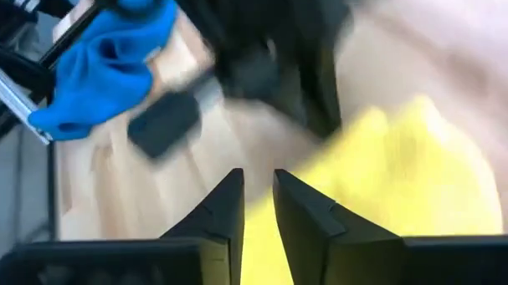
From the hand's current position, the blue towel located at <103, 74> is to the left.
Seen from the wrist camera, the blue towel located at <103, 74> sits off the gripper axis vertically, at 0.6 centimetres up.
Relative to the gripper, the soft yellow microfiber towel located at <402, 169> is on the right.
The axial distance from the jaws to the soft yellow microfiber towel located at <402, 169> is 2.4 centimetres.
